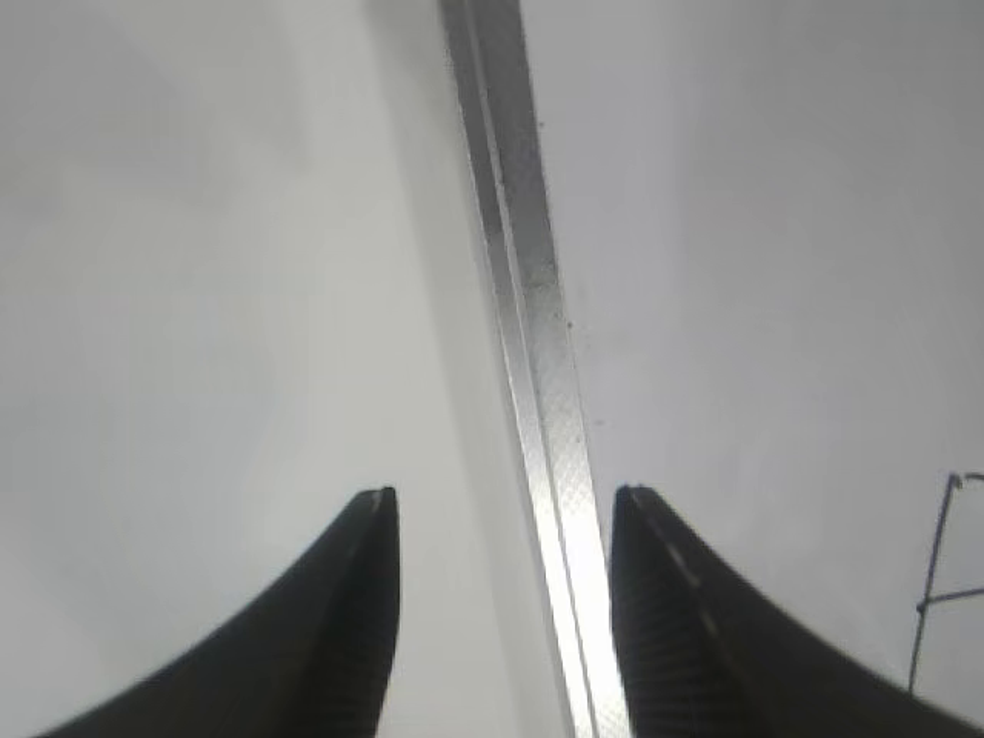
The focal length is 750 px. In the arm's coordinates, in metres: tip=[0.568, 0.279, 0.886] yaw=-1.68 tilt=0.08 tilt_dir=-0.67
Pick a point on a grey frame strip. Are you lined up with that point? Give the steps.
Grey frame strip: at (486, 42)
Going straight down, the gripper lands at: (490, 373)
Gap right in the image ~ -0.001 m
Gap up in the image ~ 0.083 m
Image right, in the arm's axes = (cos(yaw), sin(yaw)) = (cos(-1.68), sin(-1.68)) = (-0.109, -0.994)
Image up, in the arm's axes = (-sin(yaw), cos(yaw)) = (0.994, -0.109)
Move = gap right * image right + gap up * image up = -0.001 * (-0.109, -0.994) + 0.083 * (0.994, -0.109) = (0.083, -0.008) m
Target = tip + move = (0.568, 0.279) + (0.083, -0.008) = (0.651, 0.271) m
Distance to move = sqrt(0.083**2 + (-0.008)**2) = 0.083 m
Lined up (within 0.02 m)? 0.083 >= 0.02, so no
